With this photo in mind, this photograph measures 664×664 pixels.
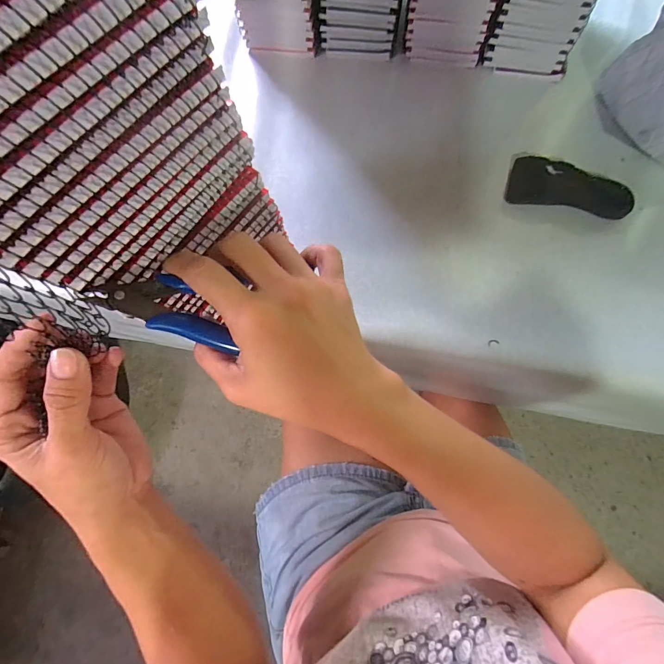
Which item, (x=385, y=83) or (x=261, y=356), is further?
(x=385, y=83)

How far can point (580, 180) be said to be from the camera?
0.370 meters

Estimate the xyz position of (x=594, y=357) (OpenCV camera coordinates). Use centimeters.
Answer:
(24.5, 2.4, 33.6)

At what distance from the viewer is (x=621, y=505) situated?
101.8 centimetres

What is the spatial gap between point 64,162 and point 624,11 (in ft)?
2.134

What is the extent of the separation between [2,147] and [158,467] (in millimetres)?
1160

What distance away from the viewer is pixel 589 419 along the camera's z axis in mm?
482

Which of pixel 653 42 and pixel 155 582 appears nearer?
pixel 155 582

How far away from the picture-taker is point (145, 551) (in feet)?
0.777

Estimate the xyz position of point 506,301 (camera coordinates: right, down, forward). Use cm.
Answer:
(17.1, -3.0, 35.1)

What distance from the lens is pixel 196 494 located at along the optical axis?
1065 millimetres

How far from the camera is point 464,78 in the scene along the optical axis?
433 mm

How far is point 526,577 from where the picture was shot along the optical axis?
0.226 metres

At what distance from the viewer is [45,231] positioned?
0.487 ft

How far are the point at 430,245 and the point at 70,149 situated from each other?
31.3 cm

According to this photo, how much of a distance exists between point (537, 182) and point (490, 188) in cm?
4.9

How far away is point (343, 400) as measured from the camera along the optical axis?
0.610ft

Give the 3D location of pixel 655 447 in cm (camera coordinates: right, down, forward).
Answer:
(93.5, 33.5, 104.0)

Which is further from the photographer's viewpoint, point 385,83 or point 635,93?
point 385,83

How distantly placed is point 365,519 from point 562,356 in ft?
0.919

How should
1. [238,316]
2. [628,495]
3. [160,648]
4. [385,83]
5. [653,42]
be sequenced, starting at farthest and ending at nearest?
[628,495] → [385,83] → [653,42] → [160,648] → [238,316]

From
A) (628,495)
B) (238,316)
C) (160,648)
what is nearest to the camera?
(238,316)

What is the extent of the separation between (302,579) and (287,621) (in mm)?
42
